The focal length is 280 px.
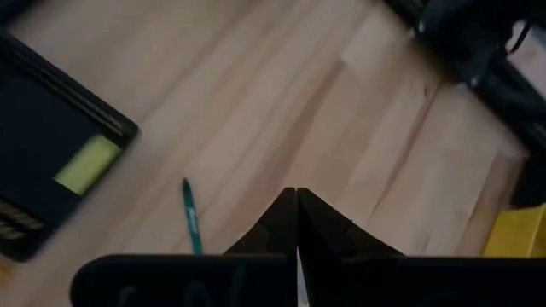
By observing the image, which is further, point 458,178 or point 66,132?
point 458,178

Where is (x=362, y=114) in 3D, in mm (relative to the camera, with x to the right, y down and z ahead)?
(107, -51, 337)

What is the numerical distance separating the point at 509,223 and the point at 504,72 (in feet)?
0.730

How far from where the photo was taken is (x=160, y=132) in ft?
0.844

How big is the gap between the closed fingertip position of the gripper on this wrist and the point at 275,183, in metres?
0.180

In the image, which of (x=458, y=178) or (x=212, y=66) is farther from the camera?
(x=458, y=178)

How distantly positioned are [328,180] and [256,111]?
0.362ft

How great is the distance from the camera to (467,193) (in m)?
0.381

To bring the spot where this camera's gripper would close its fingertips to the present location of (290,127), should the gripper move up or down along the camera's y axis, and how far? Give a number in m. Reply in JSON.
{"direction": "up", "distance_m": 0.050}

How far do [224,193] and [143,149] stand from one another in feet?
0.277

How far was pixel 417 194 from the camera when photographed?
35.1 centimetres

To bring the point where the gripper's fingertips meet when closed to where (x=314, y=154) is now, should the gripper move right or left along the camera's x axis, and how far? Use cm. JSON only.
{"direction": "right", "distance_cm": 3.4}

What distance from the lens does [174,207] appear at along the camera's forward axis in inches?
9.98

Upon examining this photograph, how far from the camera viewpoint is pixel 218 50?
28.6cm

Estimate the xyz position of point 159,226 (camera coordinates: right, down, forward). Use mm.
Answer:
(-103, 63, 247)

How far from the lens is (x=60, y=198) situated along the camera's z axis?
219 millimetres

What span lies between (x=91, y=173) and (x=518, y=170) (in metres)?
0.563

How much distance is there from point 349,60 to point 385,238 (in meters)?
0.219

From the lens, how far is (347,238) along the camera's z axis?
0.066 metres

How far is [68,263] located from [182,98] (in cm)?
16.9

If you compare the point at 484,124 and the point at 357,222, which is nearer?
the point at 357,222

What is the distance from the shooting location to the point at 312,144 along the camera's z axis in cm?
30.9

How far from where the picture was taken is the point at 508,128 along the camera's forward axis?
42.7 cm

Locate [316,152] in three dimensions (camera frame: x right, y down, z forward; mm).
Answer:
(46, -4, 309)

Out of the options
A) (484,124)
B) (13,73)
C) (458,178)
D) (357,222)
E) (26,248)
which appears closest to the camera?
(26,248)

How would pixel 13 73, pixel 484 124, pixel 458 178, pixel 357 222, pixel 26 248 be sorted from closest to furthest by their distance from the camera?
pixel 26 248
pixel 13 73
pixel 357 222
pixel 458 178
pixel 484 124

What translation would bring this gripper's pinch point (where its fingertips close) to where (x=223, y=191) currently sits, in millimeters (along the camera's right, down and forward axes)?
(-60, 15, 161)
